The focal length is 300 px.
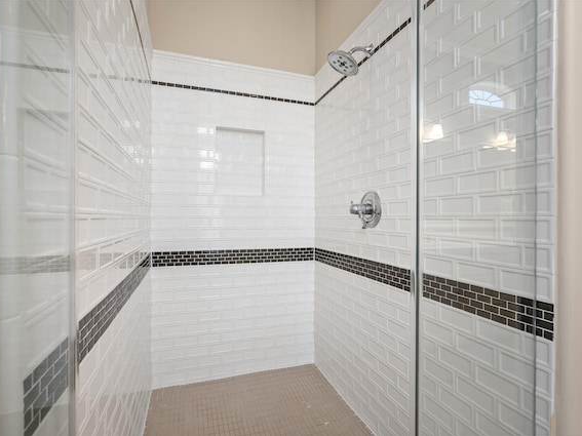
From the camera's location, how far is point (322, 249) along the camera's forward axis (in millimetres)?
2290

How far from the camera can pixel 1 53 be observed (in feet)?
1.32

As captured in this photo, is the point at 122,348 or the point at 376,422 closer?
the point at 122,348

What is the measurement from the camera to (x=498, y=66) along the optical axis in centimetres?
81

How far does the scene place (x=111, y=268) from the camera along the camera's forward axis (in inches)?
40.3

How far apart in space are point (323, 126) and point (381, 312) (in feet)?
4.50

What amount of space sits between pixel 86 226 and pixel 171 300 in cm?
143

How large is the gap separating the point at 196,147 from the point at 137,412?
1.59 m

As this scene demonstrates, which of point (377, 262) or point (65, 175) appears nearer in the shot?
point (65, 175)

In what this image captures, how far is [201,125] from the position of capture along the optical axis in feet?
6.97

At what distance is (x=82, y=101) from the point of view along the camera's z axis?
0.75 m

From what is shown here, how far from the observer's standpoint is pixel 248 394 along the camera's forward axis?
1.97 meters

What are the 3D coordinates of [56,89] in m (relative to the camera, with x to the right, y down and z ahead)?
(-0.45, -0.24, 0.57)

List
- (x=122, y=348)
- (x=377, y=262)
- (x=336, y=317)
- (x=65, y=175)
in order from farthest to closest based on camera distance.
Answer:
(x=336, y=317) → (x=377, y=262) → (x=122, y=348) → (x=65, y=175)

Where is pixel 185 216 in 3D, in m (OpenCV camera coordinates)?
(-0.74, -0.01, 2.10)

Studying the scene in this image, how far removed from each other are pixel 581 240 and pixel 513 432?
0.53m

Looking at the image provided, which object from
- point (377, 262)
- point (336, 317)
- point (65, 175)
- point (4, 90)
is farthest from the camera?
point (336, 317)

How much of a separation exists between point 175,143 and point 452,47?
174cm

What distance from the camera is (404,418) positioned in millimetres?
1434

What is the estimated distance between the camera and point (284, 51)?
7.68 feet

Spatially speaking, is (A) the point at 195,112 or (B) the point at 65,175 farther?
(A) the point at 195,112

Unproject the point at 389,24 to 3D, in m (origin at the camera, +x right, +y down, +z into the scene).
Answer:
(0.49, -0.97, 1.52)

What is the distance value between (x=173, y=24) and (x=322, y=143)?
132cm
